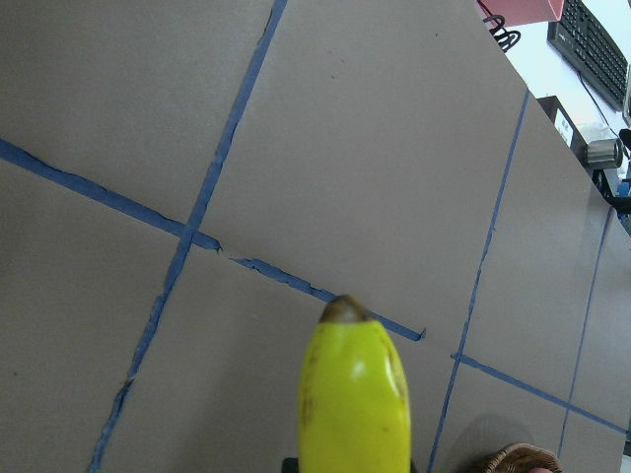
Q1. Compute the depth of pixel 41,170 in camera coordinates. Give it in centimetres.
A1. 27.2 centimetres, roughly.

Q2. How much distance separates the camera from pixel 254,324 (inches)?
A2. I'd estimate 14.8 inches.

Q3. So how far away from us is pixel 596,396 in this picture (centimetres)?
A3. Roughly 92.2 centimetres.

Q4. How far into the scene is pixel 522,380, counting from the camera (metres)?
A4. I'd say 0.699 metres.

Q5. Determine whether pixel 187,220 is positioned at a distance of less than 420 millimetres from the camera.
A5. yes

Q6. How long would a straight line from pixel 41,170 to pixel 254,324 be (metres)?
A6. My estimate is 0.189 metres.

